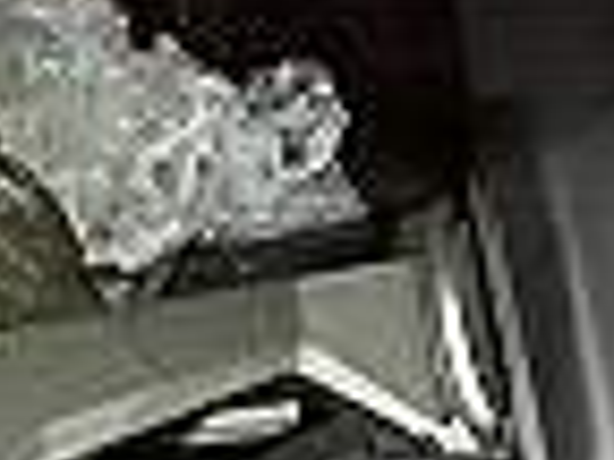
Does the point at (4, 404) sit beyond the 13 cm mark from the camera?
yes
How far is the point at (149, 404) from me, looking through this camera? Report lengths in cm.
20.7 cm
Camera-to-point at (473, 80) range? Report lengths in cm.
42.2 cm
How far off is the point at (132, 200) from whoever took this picture? Report lengths in cm.
40.0 cm
Distance between the point at (149, 404) and the point at (567, 336) please
Report lengths in cm.
25.0 cm
